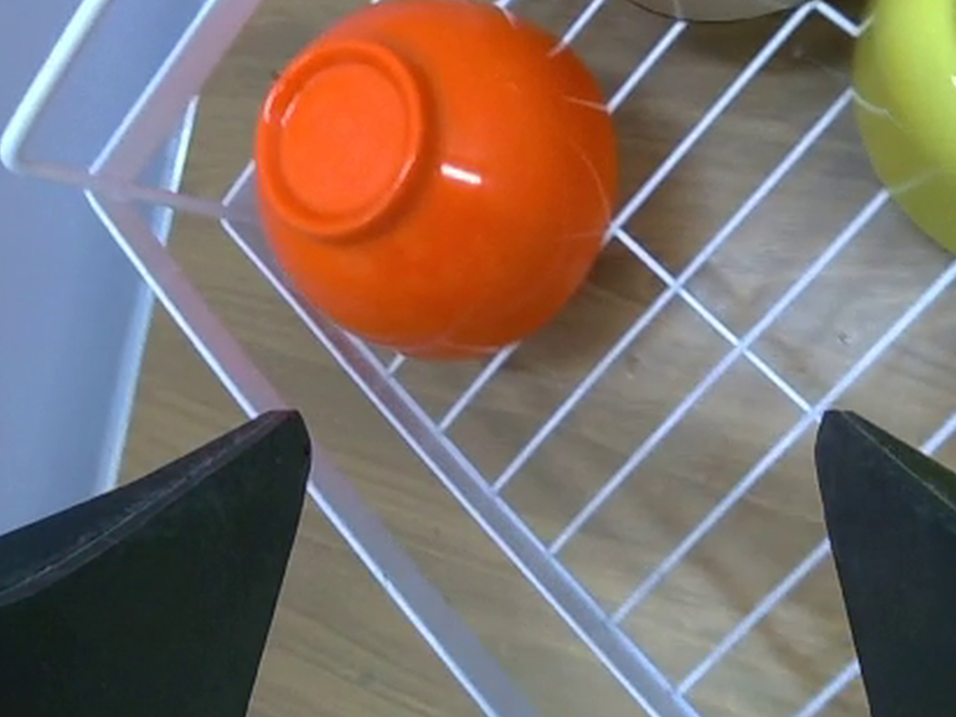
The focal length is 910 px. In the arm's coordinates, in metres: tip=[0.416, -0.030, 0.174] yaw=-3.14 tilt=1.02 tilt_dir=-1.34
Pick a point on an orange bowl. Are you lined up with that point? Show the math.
Orange bowl: at (439, 147)
Spot straight below the gripper: (746, 422)
Error right in the picture: about -0.057 m
Error up in the picture: about 0.070 m
Picture right, in the arm's axes = (cos(yaw), sin(yaw)) = (cos(-3.14), sin(-3.14)) = (-1.000, -0.002)
Picture up, in the arm's axes = (-sin(yaw), cos(yaw)) = (0.002, -1.000)
Move = error right * picture right + error up * picture up = -0.057 * (-1.000, -0.002) + 0.070 * (0.002, -1.000) = (0.057, -0.070) m
Goal = tip + move = (0.416, -0.030) + (0.057, -0.070) = (0.473, -0.100) m
Length of the move = sqrt(0.057^2 + (-0.070)^2) = 0.090 m
Lined up (within 0.02 m)? 0.090 >= 0.02, so no
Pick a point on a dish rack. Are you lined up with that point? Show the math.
Dish rack: at (950, 356)
Spot straight below the gripper: (746, 422)
Error right in the picture: about 0.063 m
Error up in the picture: about 0.020 m
Picture right, in the arm's axes = (cos(yaw), sin(yaw)) = (cos(-3.14), sin(-3.14)) = (-1.000, -0.002)
Picture up, in the arm's axes = (-sin(yaw), cos(yaw)) = (0.002, -1.000)
Move = error right * picture right + error up * picture up = 0.063 * (-1.000, -0.002) + 0.020 * (0.002, -1.000) = (-0.063, -0.020) m
Goal = tip + move = (0.416, -0.030) + (-0.063, -0.020) = (0.353, -0.050) m
Length of the move = sqrt((-0.063)^2 + (-0.020)^2) = 0.066 m
Lined up (within 0.02 m)? 0.066 >= 0.02, so no
